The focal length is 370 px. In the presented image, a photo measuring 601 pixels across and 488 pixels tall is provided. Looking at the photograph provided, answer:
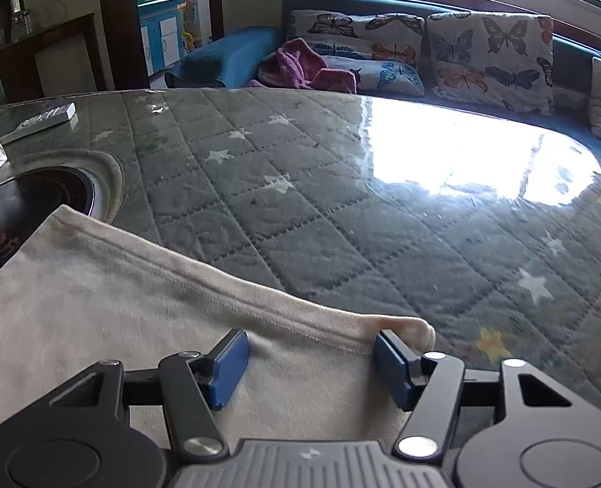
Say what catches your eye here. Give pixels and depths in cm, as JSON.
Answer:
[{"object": "remote", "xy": [44, 119], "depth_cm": 42.4}]

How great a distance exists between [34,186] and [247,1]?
1.806 metres

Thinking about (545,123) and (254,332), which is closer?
(254,332)

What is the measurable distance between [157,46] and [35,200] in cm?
302.7

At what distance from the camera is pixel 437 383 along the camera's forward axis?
0.271 feet

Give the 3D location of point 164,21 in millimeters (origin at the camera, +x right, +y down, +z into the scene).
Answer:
(-1186, -1929, 2609)

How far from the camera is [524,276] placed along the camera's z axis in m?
0.206

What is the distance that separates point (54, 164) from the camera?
0.343 metres

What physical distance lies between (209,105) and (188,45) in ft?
12.136

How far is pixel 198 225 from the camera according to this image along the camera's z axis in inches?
9.80

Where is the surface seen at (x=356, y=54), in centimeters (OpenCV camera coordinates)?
(23.9, -82.6, 144.0)

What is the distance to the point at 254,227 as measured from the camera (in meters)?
0.247

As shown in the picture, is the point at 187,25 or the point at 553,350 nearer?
the point at 553,350

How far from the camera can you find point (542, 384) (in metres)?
0.071

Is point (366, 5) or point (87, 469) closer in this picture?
point (87, 469)

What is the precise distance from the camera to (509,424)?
0.056 meters

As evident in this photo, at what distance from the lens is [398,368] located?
0.371 feet

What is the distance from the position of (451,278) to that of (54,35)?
8.187ft
